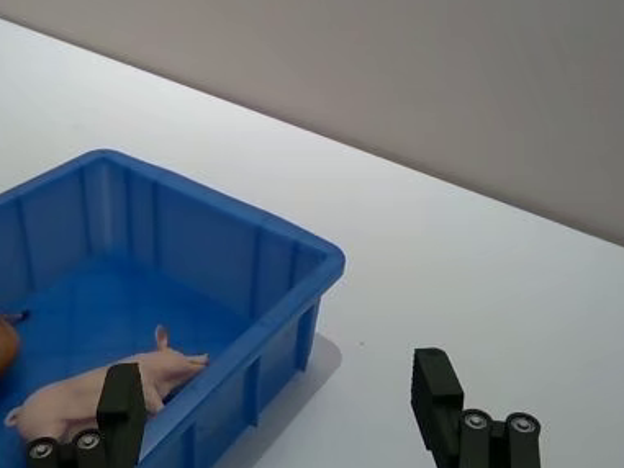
- the point at (167, 449) distance from lens: 24 cm
- the point at (457, 38) distance from lens: 50 cm
- the point at (446, 328) distance from lens: 40 cm
- the point at (578, 4) distance from lens: 44 cm
- the point at (477, 405) distance from lens: 36 cm
- the point at (538, 297) distance from lens: 44 cm
- distance camera to the point at (321, 187): 52 cm
- distance between the point at (477, 405) and the point at (578, 4): 28 cm
